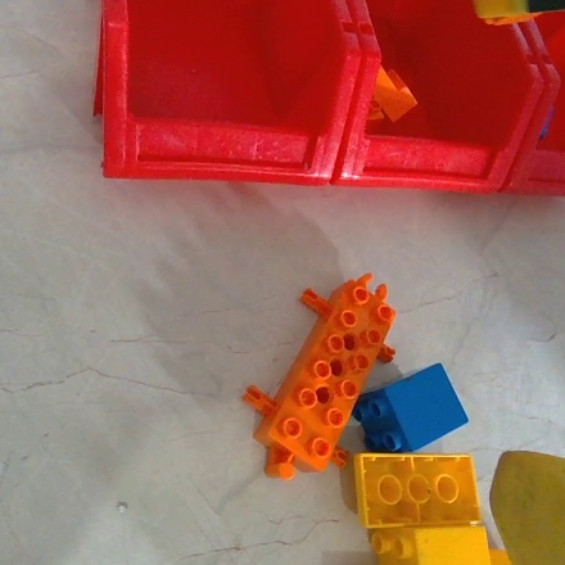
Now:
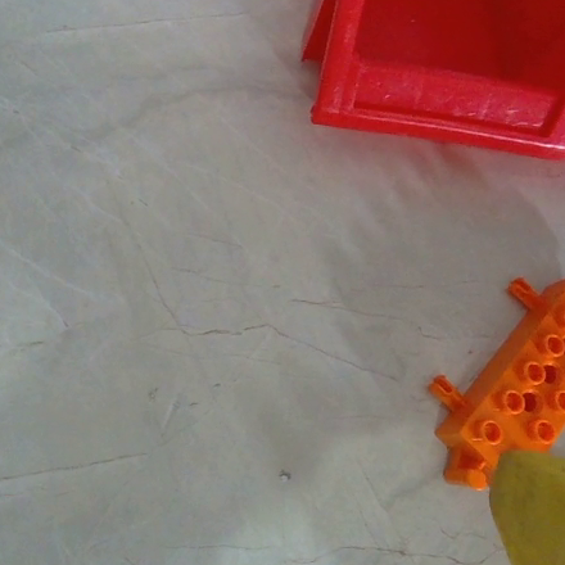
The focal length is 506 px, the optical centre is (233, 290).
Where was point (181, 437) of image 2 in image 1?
[15, 493]
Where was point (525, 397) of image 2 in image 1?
[318, 392]
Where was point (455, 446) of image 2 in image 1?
[270, 444]
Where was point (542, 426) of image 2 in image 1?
[333, 414]
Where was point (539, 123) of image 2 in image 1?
[301, 158]
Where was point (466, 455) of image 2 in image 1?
[279, 450]
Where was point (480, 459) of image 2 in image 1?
[289, 452]
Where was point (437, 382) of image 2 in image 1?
[249, 391]
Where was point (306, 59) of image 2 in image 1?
[97, 114]
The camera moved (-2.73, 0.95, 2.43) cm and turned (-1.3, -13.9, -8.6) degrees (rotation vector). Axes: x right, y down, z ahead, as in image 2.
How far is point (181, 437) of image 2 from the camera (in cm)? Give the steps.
Match in image 1: (15, 493)
Lens distortion: small
Corrected for the turn = (15, 493) rotated by (1.3, 13.9, 8.6) degrees = (126, 442)
Disparity in x = 126 - 181 = -55 px
Pixels from centre = 126 - 233 = -107 px
Depth = (focal length × move right - pixels from centre × move ahead) / disparity = (506 × (-2.73) - (-107) × 2.43) / (-55) = (-1381.38 - (-260.01)) / (-55) = -1121.37 / (-55) = 20.4 cm
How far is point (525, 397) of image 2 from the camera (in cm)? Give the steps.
Match in image 1: (318, 392)
Lens distortion: small
Corrected for the turn = (318, 392) rotated by (1.3, 13.9, 8.6) degrees = (434, 409)
Disparity in x = 434 - 525 = -91 px
Pixels from centre = 434 - 233 = 201 px
Depth = (focal length × move right - pixels from centre × move ahead) / disparity = (506 × (-2.73) - 201 × 2.43) / (-91) = (-1381.38 - 488.43) / (-91) = -1869.81 / (-91) = 20.5 cm
